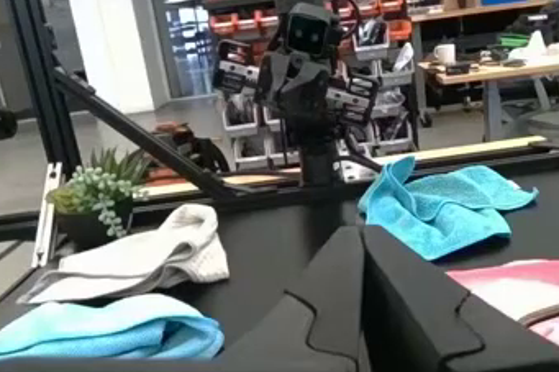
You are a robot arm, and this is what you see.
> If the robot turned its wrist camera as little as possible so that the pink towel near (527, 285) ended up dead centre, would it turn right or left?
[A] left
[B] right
B
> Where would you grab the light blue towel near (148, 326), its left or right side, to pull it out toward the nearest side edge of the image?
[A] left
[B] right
A
